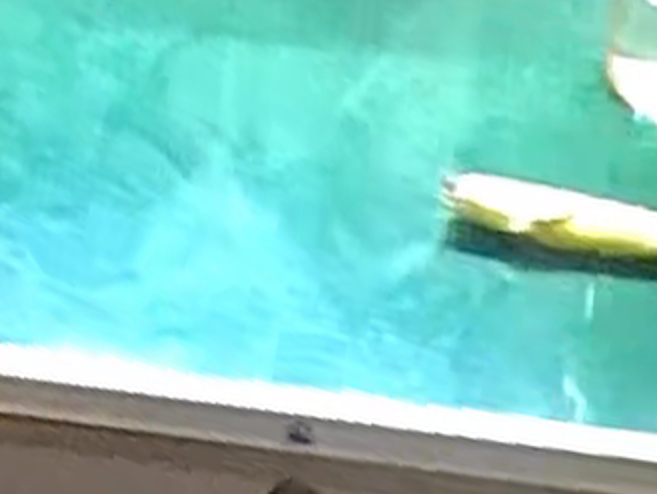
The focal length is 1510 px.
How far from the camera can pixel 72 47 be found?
2.209 ft

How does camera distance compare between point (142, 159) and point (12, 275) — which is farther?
point (142, 159)

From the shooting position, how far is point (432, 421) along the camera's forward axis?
0.477 m

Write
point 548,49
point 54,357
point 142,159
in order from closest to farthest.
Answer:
1. point 54,357
2. point 142,159
3. point 548,49

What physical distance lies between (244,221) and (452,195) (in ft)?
0.261

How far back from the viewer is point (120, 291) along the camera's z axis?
0.536 metres

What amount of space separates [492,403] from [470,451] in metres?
0.018

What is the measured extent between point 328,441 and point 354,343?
0.043 m

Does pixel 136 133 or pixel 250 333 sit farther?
pixel 136 133

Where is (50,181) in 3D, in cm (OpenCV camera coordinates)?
(-10.8, -2.6, 58.7)

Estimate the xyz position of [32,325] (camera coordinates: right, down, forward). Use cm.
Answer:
(-10.2, 2.7, 51.8)

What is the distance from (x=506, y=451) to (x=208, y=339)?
0.356ft

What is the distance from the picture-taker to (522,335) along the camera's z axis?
0.519 metres

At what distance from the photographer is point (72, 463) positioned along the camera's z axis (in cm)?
54.4

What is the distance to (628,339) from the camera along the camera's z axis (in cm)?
51.6

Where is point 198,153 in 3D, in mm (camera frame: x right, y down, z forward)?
(-52, -38, 607)

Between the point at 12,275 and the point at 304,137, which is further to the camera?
the point at 304,137

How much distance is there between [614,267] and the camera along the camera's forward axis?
1.760 ft

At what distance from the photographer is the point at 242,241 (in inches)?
22.33

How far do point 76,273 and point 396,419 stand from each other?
0.454ft

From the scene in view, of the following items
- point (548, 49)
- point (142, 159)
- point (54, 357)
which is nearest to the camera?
point (54, 357)

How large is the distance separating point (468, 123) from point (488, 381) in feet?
0.535

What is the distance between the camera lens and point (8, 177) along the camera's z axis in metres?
0.590
